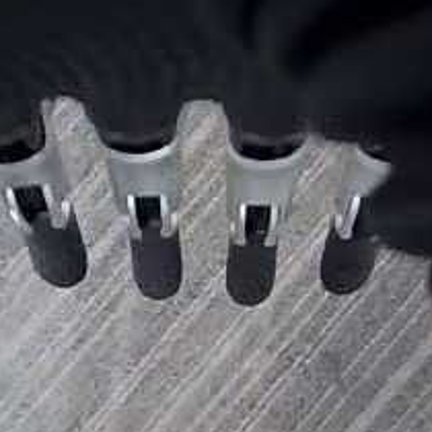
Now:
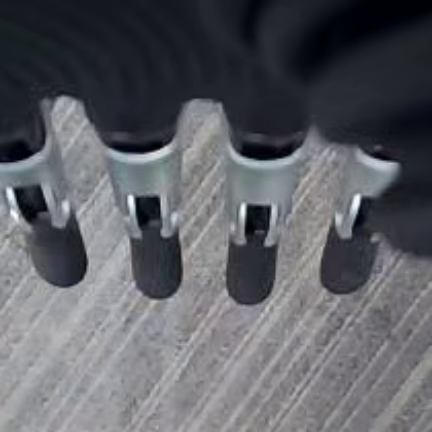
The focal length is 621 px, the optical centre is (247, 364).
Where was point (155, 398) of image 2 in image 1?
[98, 419]
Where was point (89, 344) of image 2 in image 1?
[36, 360]
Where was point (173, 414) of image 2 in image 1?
out of view
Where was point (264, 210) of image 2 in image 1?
on the gripper
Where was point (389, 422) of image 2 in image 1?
out of view
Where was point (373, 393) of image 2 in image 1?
out of view
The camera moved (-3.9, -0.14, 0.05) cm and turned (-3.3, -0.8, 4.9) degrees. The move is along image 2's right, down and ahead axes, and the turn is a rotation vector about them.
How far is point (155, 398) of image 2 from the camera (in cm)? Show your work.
In image 1: (98, 419)
Lens distortion: small
With the camera's turn undone = (98, 419) rotated by (3.3, 0.8, -4.9) degrees = (111, 395)
Disparity in x = 111 - 155 = -44 px
Pixels from centre = 111 - 247 = -136 px
Depth = (focal length * move right - pixels from centre * move ahead) / disparity = (621 * (-3.9) - (-136) * 0.05) / (-44) = (-2421.9 - (-6.8)) / (-44) = -2415.1 / (-44) = 54.9 cm
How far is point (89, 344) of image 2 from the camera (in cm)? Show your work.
In image 1: (36, 360)
Lens distortion: small
With the camera's turn undone = (36, 360) rotated by (3.3, 0.8, -4.9) degrees = (44, 342)
Disparity in x = 44 - 89 = -45 px
Pixels from centre = 44 - 247 = -203 px
Depth = (focal length * move right - pixels from centre * move ahead) / disparity = (621 * (-3.9) - (-203) * 0.05) / (-45) = (-2421.9 - (-10.15)) / (-45) = -2411.75 / (-45) = 53.6 cm
